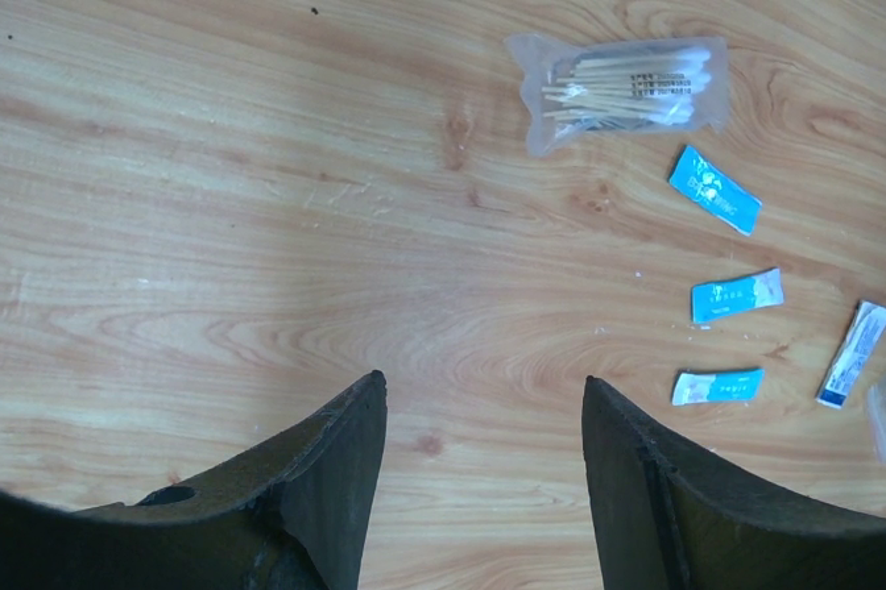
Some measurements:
* **the blue packet near column 700, row 181 separation from fingertips:** 25 cm.
